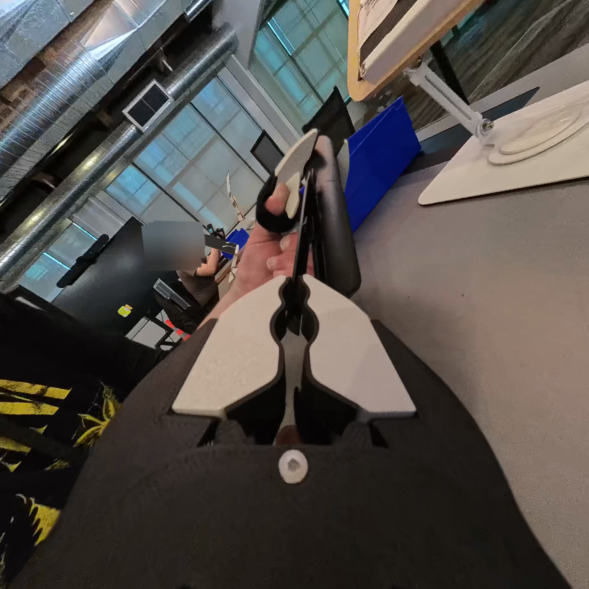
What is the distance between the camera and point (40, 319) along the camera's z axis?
0.322 meters

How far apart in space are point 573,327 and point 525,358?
30 millimetres

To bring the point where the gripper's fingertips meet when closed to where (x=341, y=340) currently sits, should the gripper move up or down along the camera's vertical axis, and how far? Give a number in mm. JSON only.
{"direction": "down", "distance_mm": 25}

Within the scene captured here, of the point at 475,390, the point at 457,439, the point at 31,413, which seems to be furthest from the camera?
the point at 31,413

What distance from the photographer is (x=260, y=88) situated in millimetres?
4419

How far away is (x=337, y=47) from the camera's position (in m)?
4.794

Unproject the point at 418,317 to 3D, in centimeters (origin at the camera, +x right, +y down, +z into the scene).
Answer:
(11.3, 2.1, 22.6)

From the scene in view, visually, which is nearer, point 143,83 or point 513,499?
point 513,499

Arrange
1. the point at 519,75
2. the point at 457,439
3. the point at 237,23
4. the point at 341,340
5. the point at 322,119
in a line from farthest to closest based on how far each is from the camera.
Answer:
the point at 237,23 > the point at 519,75 > the point at 322,119 > the point at 341,340 > the point at 457,439

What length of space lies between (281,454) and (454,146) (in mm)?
520

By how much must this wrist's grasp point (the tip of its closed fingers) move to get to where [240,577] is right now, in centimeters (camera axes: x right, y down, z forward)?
(-0.8, 5.1, -10.7)

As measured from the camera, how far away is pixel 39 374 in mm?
282

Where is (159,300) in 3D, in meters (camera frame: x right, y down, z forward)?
(-1.231, 0.054, 2.246)

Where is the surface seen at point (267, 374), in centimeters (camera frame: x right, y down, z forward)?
(-0.8, 2.4, 7.3)

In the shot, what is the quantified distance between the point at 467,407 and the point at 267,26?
6508 millimetres

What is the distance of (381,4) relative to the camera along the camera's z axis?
27.2cm

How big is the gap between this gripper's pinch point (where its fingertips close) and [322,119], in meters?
1.516

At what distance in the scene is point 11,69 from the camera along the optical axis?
74.78 inches

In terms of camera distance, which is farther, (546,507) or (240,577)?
(546,507)

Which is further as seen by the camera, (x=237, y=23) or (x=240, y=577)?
(x=237, y=23)

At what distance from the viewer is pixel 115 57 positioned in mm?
2485

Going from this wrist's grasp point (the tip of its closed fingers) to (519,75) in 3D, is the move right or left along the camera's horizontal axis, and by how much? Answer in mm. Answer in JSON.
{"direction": "right", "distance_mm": 1955}

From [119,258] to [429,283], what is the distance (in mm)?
4054

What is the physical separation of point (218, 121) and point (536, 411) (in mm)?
5900

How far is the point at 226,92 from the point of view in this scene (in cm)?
466.8

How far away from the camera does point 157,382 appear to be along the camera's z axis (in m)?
0.070

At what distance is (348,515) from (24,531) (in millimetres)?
298
